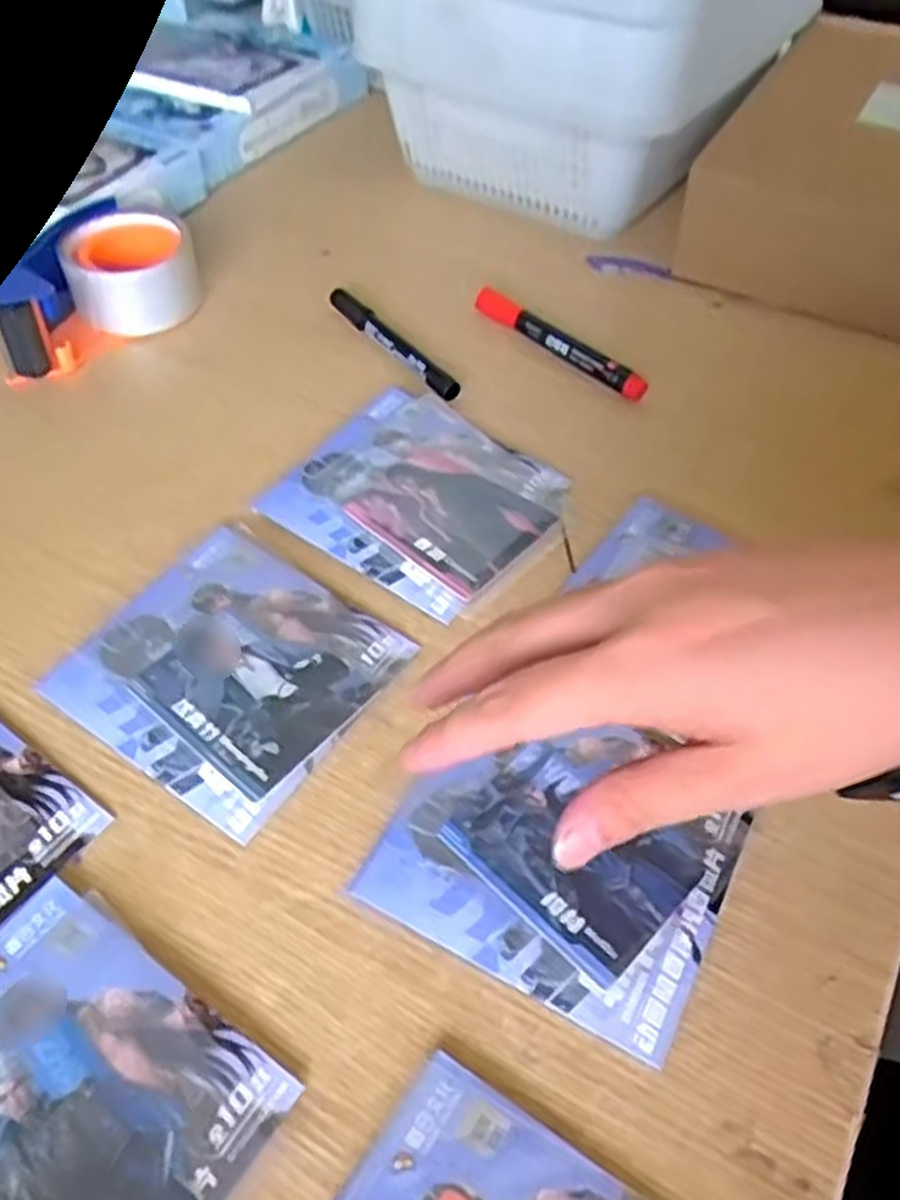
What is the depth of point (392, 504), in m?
0.522
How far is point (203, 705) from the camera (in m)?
0.446
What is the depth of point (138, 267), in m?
0.618
